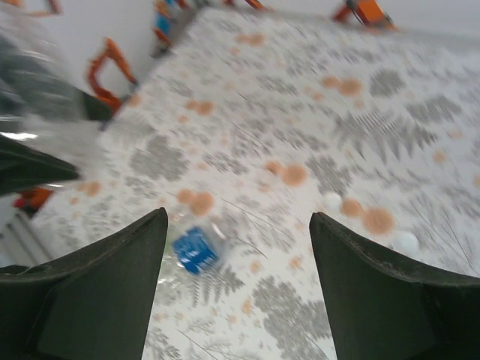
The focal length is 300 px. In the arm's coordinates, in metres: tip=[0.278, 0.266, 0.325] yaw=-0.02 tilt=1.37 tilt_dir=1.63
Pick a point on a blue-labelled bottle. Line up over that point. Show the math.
Blue-labelled bottle: at (196, 250)
Where the gripper would land: (318, 292)
Error right in the picture ~ -0.161 m
Error up in the picture ~ 0.057 m
Picture right, in the arm's axes = (cos(yaw), sin(yaw)) = (cos(-0.02), sin(-0.02)) = (1.000, -0.020)
Picture up, in the arm's axes = (-sin(yaw), cos(yaw)) = (0.020, 1.000)
Move = error right * picture right + error up * picture up = -0.161 * (1.000, -0.020) + 0.057 * (0.020, 1.000) = (-0.160, 0.060) m
Target = tip + move = (0.278, 0.266) + (-0.160, 0.060) = (0.118, 0.326) m
Length of the move = sqrt((-0.160)**2 + 0.060**2) = 0.171 m
Lined up already (within 0.02 m)? 0.171 >= 0.02, so no
